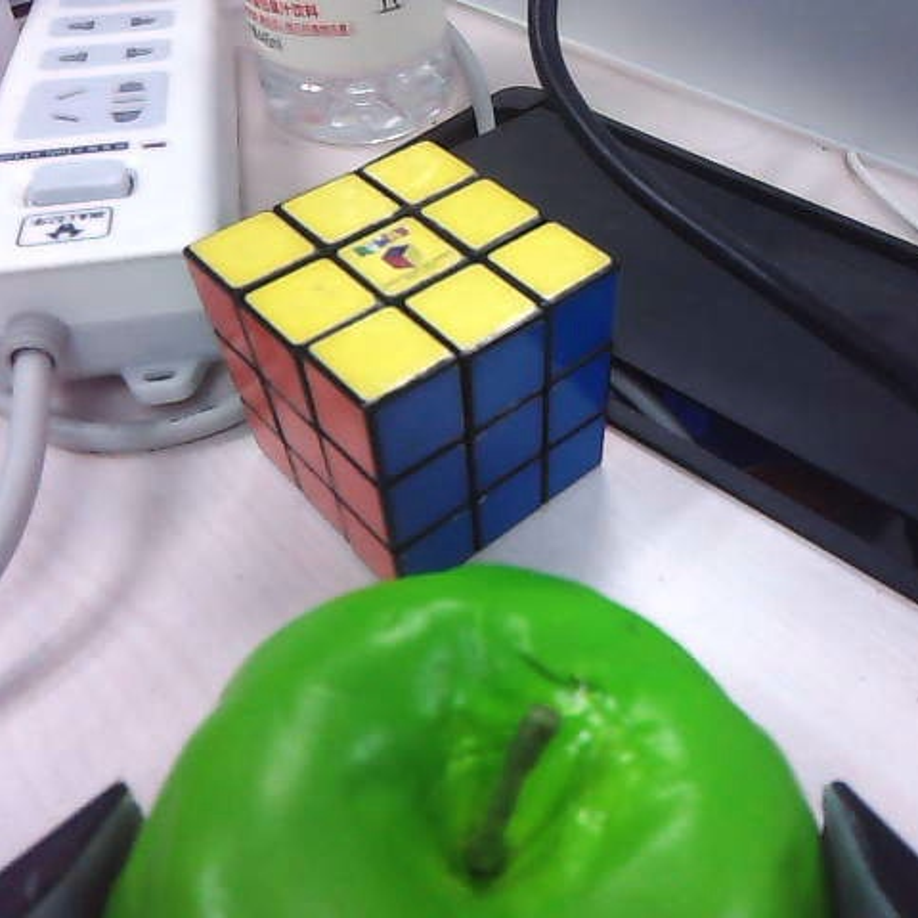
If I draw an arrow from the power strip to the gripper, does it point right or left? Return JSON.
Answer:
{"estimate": "right"}
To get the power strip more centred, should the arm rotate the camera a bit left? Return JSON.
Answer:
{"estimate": "yes"}
